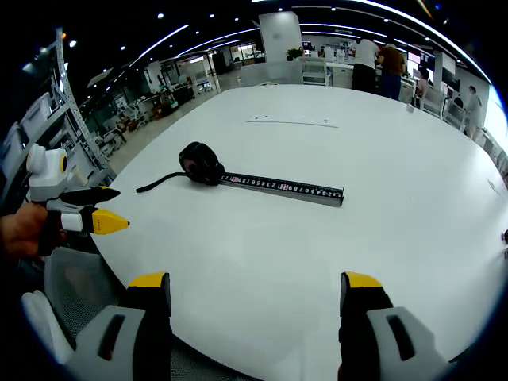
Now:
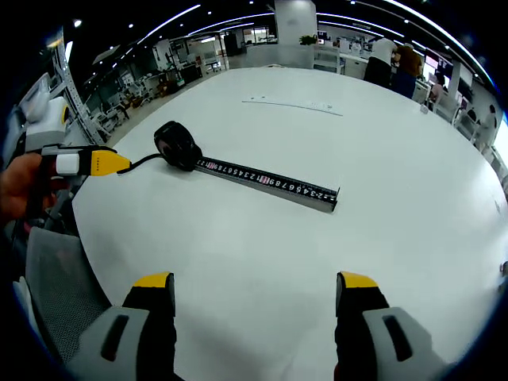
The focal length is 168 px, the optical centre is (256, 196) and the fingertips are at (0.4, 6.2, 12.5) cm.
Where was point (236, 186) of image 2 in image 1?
[258, 195]
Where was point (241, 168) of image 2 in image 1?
[263, 179]
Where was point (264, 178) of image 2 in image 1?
[284, 186]
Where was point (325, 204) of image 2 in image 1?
[334, 200]
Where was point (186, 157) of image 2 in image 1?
[212, 173]
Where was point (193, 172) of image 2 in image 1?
[218, 186]
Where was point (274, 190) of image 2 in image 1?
[292, 194]
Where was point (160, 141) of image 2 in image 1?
[186, 160]
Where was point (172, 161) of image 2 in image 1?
[196, 178]
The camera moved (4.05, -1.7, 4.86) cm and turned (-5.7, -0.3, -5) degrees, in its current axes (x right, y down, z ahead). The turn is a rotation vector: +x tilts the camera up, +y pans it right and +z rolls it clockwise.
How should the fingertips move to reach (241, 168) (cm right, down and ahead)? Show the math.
Same point in image 1: (263, 179)
Lens distortion: small
Corrected for the turn = (263, 179) rotated by (5.7, 0.3, 5) degrees = (266, 163)
Shift in x = 266 - 241 = 25 px
Pixels from centre = 266 - 256 = 10 px
Depth = (focal length × move right - pixels from centre × move ahead) / shift = (168 × 4.05 - 10 × 4.86) / 25 = (680.4 - 48.6) / 25 = 631.8 / 25 = 25.3 cm
Right of the camera = (x - centre x) × depth / focal length = (241 - 256) × 25.3 / 168 = -2.3 cm
Down from the camera = (y - centre y) × depth / focal length = (168 - 196) × 25.3 / 168 = -4.2 cm
Offset = (right, down, depth) - fingertips = (-2.3, -4.2, 25.3) - (0.4, 6.2, 12.5) = (-2.7, -10.4, 12.8) cm
Would the fingertips close on that exact spot? no
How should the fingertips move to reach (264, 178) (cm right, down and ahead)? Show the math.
Same point in image 1: (284, 186)
Lens distortion: small
Corrected for the turn = (284, 186) rotated by (5.7, 0.3, 5) degrees = (287, 172)
Shift in x = 287 - 264 = 23 px
Pixels from centre = 287 - 256 = 31 px
Depth = (focal length × move right - pixels from centre × move ahead) / shift = (168 × 4.05 - 31 × 4.86) / 23 = (680.4 - 150.66) / 23 = 529.74 / 23 = 23.0 cm
Right of the camera ≈ 1.1 cm
Down from the camera ≈ -2.3 cm
Offset = (right, down, depth) - fingertips = (1.1, -2.3, 23.0) - (0.4, 6.2, 12.5) = (0.7, -8.5, 10.5) cm
Would the fingertips close on that exact spot? no
